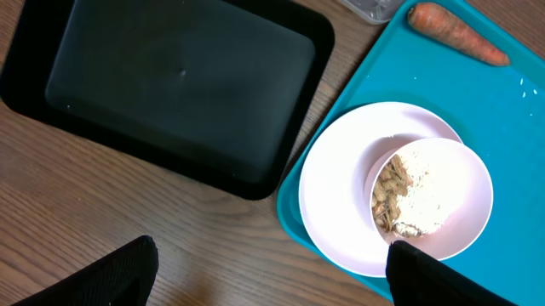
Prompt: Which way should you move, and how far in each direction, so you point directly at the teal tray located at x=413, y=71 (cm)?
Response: right 15.1 centimetres, up 2.1 centimetres

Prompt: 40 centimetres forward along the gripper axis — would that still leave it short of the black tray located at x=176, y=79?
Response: no

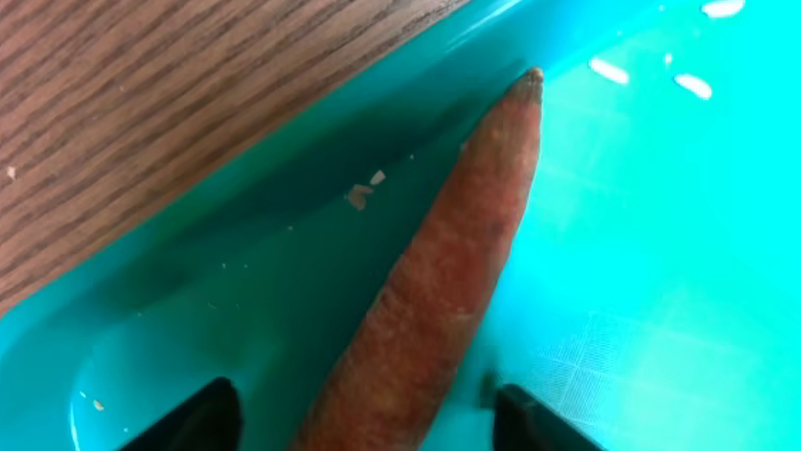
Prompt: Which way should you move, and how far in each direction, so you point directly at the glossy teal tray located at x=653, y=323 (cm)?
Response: right 6.0 centimetres, up 1.5 centimetres

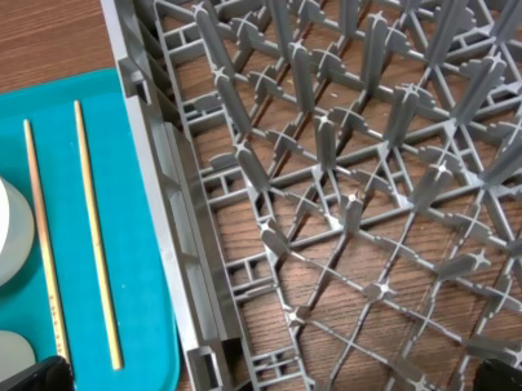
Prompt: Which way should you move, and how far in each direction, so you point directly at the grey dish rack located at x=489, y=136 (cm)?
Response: right 15.8 centimetres, up 0.7 centimetres

